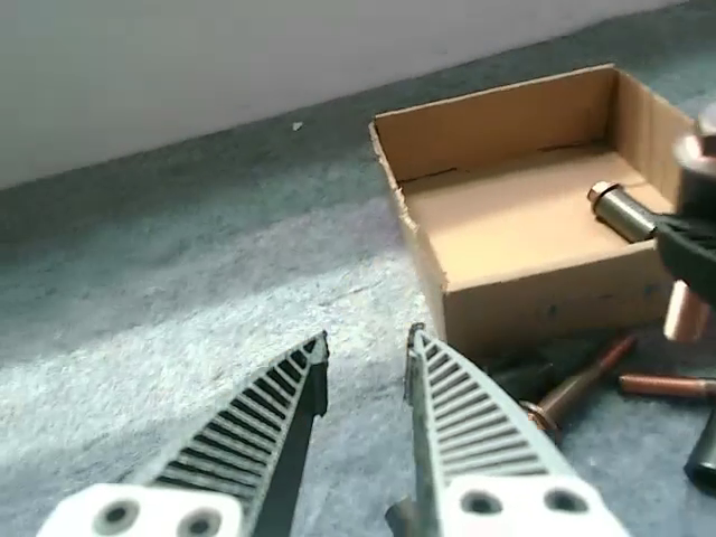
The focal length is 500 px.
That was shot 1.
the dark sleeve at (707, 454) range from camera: 176mm
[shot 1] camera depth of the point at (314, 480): 206mm
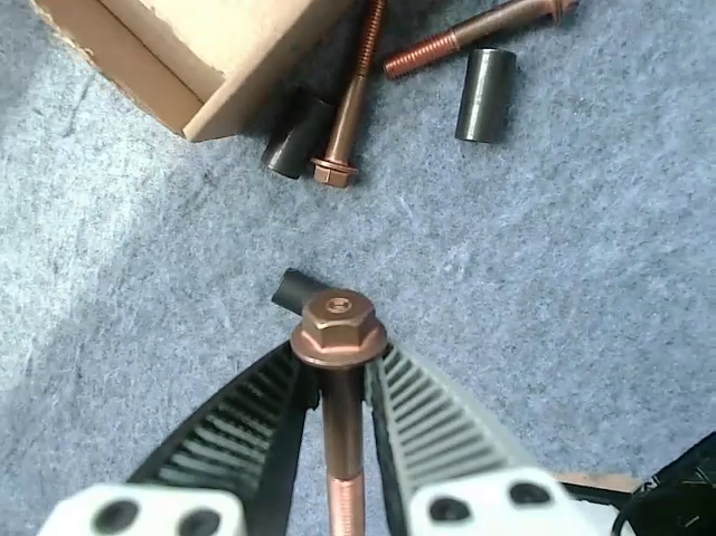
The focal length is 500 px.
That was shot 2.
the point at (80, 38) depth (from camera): 169mm
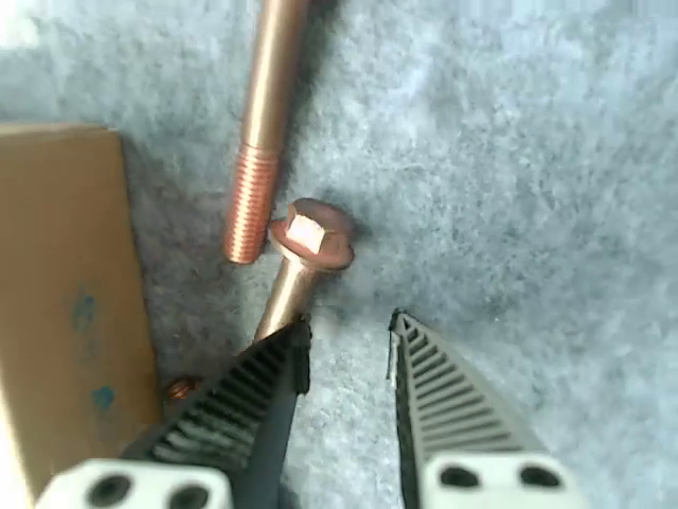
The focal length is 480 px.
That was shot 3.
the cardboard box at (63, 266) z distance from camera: 100mm
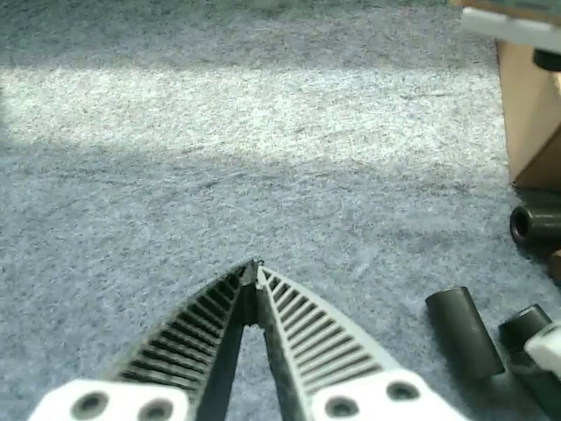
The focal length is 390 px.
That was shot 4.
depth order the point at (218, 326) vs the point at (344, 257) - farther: the point at (344, 257)
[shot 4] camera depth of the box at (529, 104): 187mm
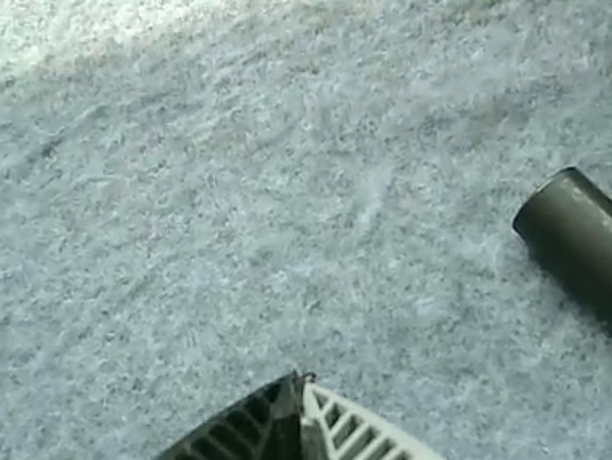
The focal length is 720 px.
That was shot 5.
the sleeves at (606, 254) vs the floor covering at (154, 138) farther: the floor covering
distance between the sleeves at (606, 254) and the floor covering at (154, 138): 115mm
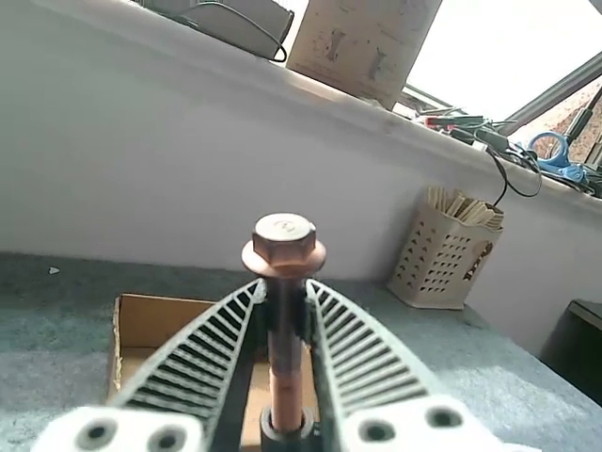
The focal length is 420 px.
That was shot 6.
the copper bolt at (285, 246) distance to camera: 111mm
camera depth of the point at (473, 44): 1013mm
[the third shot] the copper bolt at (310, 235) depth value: 107mm
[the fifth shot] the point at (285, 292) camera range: 167mm
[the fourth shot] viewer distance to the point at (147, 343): 90mm
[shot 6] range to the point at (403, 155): 633mm
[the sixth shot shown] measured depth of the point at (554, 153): 890mm
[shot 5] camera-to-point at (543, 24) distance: 175mm
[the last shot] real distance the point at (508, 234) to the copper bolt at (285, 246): 812mm
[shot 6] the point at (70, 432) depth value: 70mm
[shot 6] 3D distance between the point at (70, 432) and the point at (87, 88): 409mm
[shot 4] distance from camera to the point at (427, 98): 231mm
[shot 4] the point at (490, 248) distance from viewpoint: 184mm
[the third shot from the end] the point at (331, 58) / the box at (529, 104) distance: 118mm
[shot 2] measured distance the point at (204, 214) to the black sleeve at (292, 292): 56mm
